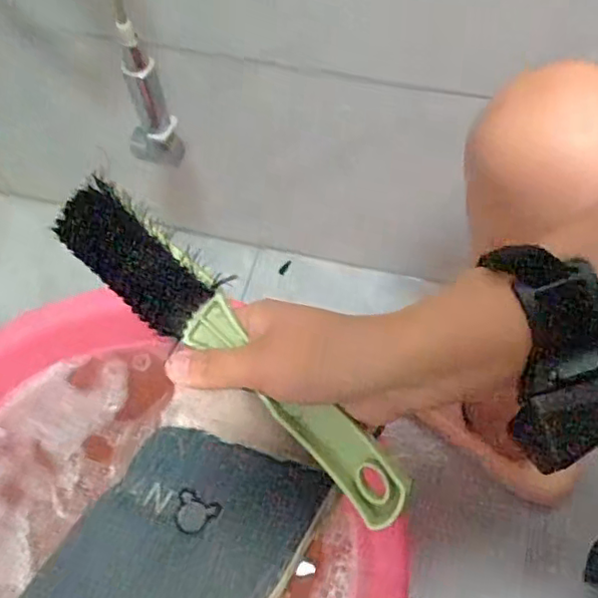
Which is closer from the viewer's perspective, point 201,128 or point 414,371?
point 414,371

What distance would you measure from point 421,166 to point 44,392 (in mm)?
450

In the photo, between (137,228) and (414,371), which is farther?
(137,228)

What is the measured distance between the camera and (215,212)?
2.535 ft

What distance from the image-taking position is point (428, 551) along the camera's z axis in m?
0.654

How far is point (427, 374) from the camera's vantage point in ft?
0.907

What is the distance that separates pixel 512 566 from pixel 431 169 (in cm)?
42.4

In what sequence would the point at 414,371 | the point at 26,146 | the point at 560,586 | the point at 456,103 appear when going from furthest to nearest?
the point at 26,146 → the point at 560,586 → the point at 456,103 → the point at 414,371

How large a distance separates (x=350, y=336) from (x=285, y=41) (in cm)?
36.5

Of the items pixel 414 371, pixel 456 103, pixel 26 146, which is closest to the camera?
pixel 414 371

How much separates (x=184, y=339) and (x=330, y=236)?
475 mm

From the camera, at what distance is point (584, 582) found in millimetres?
629

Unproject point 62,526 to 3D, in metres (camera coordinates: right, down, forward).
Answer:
(-0.220, 0.211, 0.572)

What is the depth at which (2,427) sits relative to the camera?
1.995ft

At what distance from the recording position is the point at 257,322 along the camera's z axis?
0.992 ft

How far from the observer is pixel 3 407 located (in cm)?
61.8

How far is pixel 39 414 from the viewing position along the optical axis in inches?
24.17

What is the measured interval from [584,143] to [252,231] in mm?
511

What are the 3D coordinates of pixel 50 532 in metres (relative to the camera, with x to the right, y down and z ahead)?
(-0.230, 0.216, 0.569)

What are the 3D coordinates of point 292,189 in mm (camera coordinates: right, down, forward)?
(-8, -128, 715)

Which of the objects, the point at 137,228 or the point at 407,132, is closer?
the point at 137,228

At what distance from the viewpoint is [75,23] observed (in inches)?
22.93

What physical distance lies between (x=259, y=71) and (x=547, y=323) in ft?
1.334
